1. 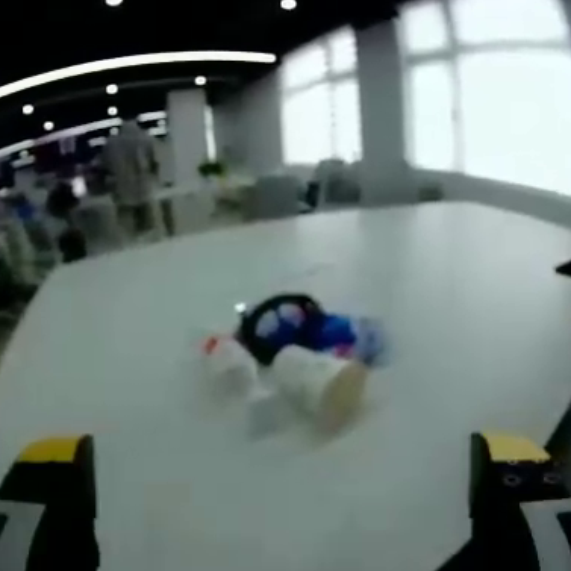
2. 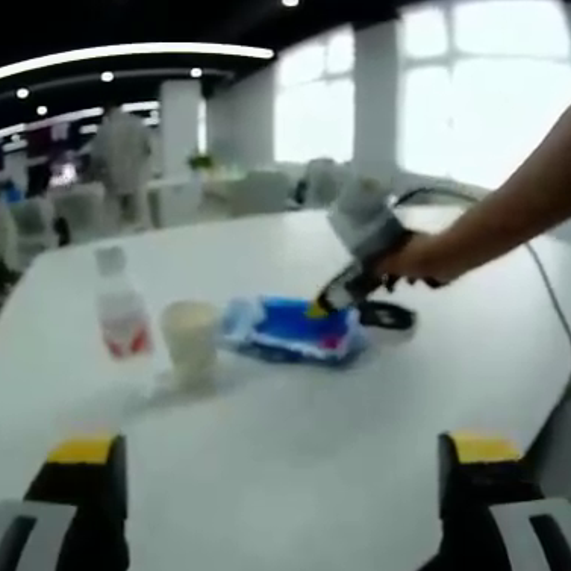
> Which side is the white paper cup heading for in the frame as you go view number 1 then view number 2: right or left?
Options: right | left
left
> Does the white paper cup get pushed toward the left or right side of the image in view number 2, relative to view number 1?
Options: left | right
left
